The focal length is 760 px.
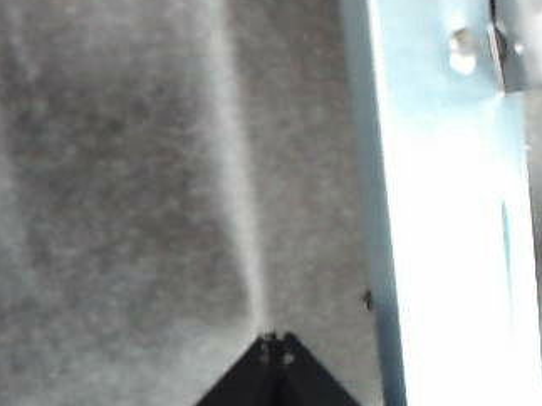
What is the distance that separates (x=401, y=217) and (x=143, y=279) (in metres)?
0.051

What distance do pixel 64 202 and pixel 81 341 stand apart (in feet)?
0.080

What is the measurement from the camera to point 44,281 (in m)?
0.125

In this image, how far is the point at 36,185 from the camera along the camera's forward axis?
0.123 metres

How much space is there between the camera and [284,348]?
0.123 meters

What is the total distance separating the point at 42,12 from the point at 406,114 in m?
0.059

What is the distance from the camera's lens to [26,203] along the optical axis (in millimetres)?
122

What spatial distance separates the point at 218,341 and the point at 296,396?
43 mm

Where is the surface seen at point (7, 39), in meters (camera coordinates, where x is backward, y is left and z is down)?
(-0.117, 0.040, -0.025)

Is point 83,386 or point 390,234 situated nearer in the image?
point 390,234

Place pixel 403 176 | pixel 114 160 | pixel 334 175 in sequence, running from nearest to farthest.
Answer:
pixel 403 176, pixel 114 160, pixel 334 175

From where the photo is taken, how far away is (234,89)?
0.139 meters

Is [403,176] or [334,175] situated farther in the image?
[334,175]

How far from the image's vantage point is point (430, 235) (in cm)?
11.1

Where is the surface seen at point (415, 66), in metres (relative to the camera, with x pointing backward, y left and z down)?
(-0.105, -0.020, -0.019)

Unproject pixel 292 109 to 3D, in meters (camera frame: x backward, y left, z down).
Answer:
(-0.146, -0.004, -0.018)

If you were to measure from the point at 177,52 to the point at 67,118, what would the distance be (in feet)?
0.073

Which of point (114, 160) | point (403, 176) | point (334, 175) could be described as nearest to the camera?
point (403, 176)

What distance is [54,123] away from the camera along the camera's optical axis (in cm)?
12.3

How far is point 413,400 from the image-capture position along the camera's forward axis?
0.114 metres

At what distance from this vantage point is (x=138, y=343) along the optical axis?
5.37 inches
